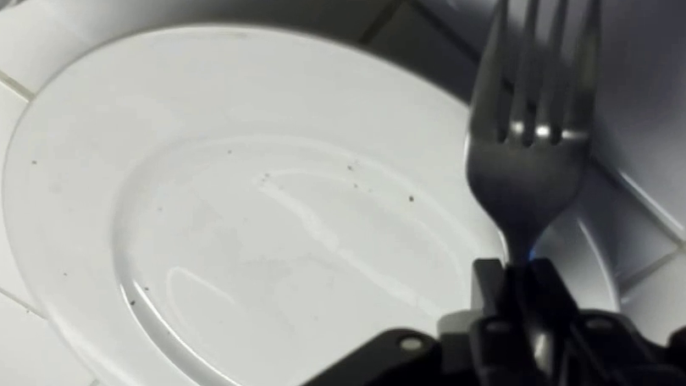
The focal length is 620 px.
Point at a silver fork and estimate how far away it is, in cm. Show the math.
Pixel: (526, 149)
Edges: (470, 117), (589, 131)
Size in pixels = √((589 - 470)² + (131 - 117)²) = 120 px
Physical size ≈ 2.7 cm
Depth = focal length · physical size / size in pixels = 620 · 2.7 / 120 = 13.9 cm
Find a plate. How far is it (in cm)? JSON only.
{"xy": [248, 225], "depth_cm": 20.4}
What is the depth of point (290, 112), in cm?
16.4
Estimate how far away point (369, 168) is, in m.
0.177
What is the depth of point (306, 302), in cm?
22.1
